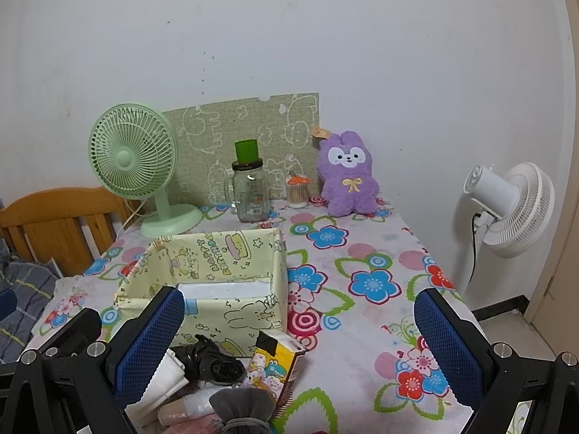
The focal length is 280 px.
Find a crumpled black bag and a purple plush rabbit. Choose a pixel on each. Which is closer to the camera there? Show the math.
Crumpled black bag: at (211, 360), depth ≈ 23.6 cm
Purple plush rabbit: at (349, 174), depth ≈ 63.0 cm
Depths: 23.6 < 63.0
Answer: crumpled black bag
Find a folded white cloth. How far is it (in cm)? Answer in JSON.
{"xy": [161, 385], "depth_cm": 21.2}
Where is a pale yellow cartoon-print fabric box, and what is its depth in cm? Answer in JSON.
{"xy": [229, 317], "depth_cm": 26.3}
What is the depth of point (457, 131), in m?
0.72
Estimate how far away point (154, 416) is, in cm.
20.3
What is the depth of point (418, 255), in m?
0.47
